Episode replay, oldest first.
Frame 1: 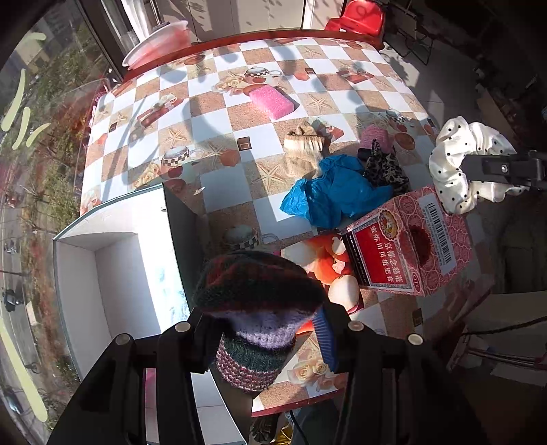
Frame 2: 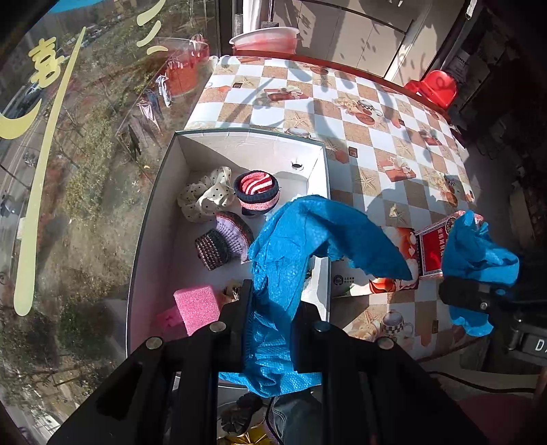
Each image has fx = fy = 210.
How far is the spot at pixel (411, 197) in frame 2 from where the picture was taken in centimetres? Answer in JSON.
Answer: {"value_cm": 35.5}
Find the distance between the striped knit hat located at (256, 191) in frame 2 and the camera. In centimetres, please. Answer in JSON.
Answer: {"value_cm": 26.1}
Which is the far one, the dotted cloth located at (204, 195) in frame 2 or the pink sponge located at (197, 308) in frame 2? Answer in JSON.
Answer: {"value": "dotted cloth"}
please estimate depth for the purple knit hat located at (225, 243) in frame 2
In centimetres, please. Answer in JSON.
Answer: {"value_cm": 25.2}
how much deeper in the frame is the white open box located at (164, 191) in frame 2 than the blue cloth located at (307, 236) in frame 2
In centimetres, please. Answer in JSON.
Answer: {"value_cm": 16.0}
